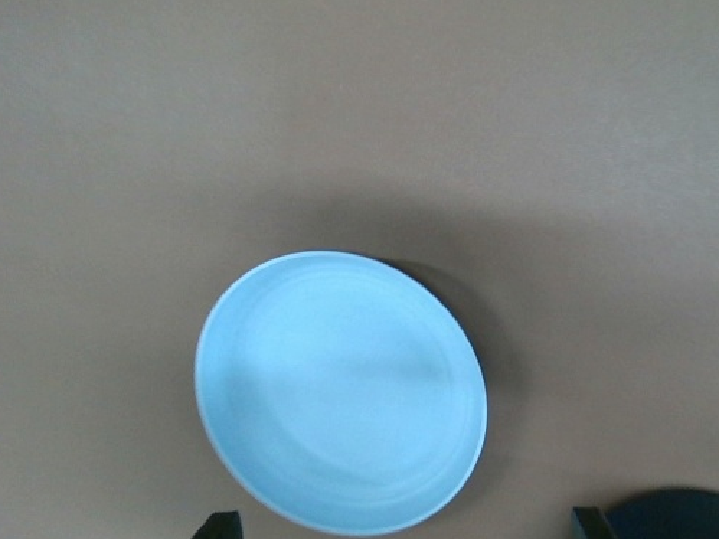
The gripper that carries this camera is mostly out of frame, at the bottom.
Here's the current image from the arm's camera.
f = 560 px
Question: What distance is the blue plate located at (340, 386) from the camera at in inches?
Answer: 15.1 inches

Question: gripper has to go left to reach the blue plate?
Answer: yes

